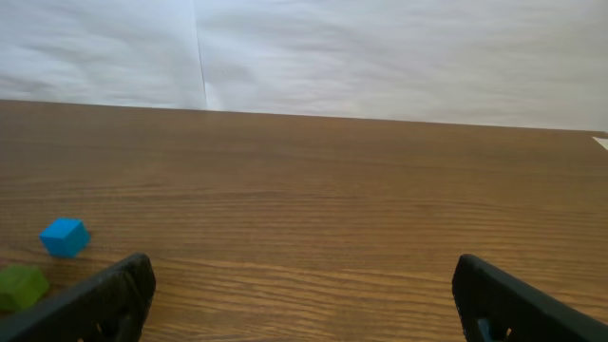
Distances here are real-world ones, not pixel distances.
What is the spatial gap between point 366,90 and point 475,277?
55.8cm

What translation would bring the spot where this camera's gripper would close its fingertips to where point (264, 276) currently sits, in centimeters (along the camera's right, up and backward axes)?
(-3.7, -6.9, -20.1)

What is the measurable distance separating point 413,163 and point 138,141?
0.457m

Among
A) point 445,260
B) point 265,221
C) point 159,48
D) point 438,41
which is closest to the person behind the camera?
point 445,260

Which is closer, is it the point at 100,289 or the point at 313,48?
the point at 100,289

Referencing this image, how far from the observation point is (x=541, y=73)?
0.561 m

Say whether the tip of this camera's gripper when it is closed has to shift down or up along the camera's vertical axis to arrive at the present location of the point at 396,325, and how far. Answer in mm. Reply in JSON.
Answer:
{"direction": "down", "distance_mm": 97}

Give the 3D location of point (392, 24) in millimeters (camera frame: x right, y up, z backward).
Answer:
(156, 259, -534)

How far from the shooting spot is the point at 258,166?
1.541 ft

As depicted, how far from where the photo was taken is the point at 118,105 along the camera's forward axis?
0.647 m

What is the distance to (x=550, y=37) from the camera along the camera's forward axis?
1.729 feet

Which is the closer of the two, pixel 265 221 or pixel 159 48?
pixel 265 221

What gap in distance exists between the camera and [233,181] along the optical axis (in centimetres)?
43.6

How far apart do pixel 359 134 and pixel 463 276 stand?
0.498m

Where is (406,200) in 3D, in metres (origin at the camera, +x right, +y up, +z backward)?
(0.136, -0.035, -0.408)

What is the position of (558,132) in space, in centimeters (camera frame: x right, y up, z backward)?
(50.0, 8.2, -60.4)

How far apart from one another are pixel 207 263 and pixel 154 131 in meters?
0.343

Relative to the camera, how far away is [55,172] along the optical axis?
1.440ft

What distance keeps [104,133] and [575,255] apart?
2.280ft

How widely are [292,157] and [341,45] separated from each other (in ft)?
0.760

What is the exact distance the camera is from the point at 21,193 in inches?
15.66

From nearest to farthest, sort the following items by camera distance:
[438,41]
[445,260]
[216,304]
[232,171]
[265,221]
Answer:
[216,304], [445,260], [265,221], [232,171], [438,41]

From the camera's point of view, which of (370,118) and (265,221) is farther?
(370,118)

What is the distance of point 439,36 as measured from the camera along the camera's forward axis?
0.540 meters

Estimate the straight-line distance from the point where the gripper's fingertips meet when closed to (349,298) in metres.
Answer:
0.205

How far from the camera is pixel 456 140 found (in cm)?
56.4

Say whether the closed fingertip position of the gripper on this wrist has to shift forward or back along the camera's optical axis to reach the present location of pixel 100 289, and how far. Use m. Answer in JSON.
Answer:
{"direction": "back", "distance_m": 0.021}
